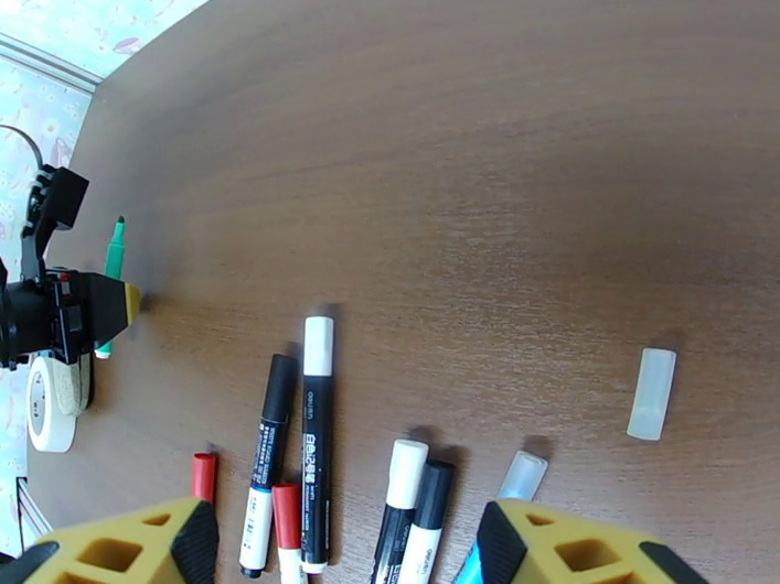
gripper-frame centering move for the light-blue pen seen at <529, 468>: 6.9 cm right, 6.4 cm down
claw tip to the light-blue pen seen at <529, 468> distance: 11.3 cm
